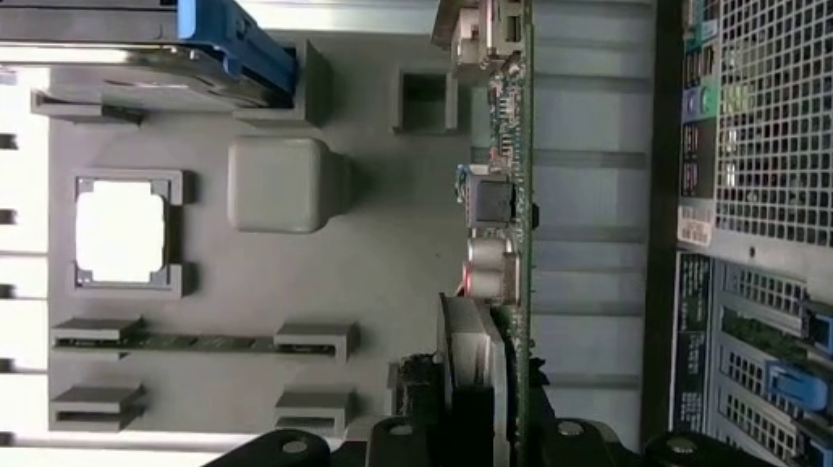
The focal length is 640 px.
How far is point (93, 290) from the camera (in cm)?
31.8
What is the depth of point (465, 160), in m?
0.33
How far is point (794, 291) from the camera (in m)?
0.22
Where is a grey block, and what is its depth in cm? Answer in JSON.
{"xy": [288, 181], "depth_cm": 19.0}
